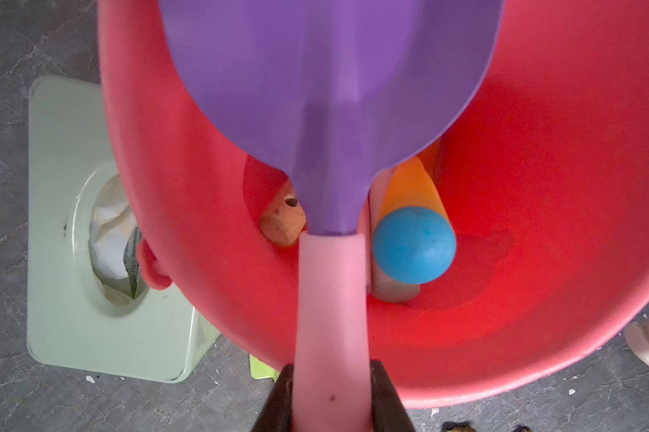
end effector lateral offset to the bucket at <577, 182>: right by 4.6 in
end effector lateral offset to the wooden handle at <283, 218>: left by 1.0 in
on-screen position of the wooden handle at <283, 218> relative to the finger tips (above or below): above
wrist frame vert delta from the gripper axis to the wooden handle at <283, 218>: up by 1.2 in
